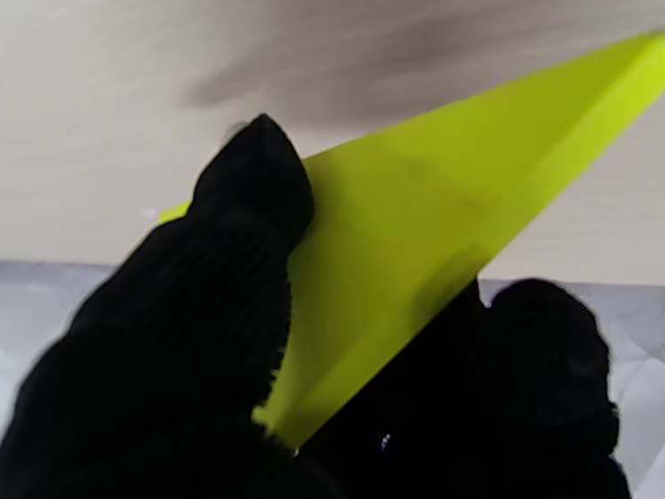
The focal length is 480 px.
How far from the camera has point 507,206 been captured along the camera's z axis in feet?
0.268

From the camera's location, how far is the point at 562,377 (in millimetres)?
76

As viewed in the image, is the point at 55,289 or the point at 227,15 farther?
the point at 55,289

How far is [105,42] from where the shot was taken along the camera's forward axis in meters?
0.144

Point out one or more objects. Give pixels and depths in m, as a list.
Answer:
- thin yellow triangle (446, 216): 0.087 m

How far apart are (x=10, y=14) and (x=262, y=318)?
135mm

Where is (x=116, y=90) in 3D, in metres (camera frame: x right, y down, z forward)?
(-0.075, -0.055, 0.167)

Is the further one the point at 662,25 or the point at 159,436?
the point at 662,25

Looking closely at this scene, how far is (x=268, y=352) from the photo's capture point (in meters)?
0.070

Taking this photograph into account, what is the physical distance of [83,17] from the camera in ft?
0.444

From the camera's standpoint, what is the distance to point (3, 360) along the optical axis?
0.518m

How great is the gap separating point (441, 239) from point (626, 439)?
0.285m

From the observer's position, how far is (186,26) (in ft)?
0.432

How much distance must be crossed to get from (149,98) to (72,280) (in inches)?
16.86

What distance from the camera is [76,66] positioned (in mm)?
158

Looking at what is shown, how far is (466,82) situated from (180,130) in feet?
0.357

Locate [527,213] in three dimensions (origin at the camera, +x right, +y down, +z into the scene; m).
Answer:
(0.034, -0.006, 0.084)

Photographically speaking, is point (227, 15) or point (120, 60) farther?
point (120, 60)
